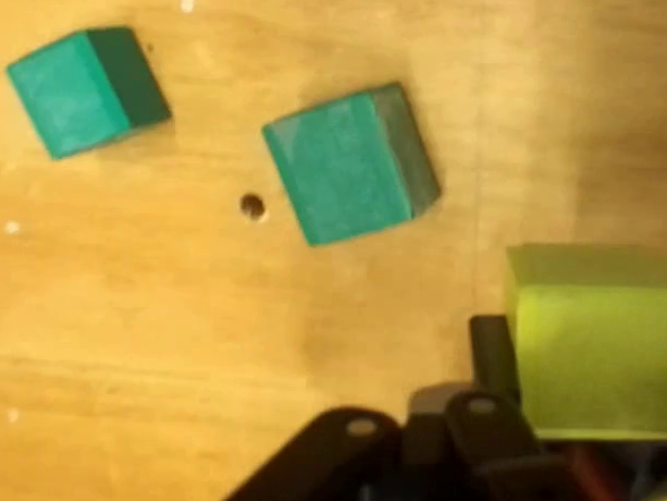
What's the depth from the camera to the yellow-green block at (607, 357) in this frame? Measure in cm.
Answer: 14.2 cm.
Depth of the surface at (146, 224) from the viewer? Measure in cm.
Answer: 30.6 cm.
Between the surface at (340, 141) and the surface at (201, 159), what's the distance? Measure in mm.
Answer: 71 mm.
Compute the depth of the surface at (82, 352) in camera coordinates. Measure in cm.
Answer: 33.8 cm.
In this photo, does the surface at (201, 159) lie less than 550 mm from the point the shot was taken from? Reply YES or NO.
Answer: YES.
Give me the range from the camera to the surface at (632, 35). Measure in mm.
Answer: 221 mm.
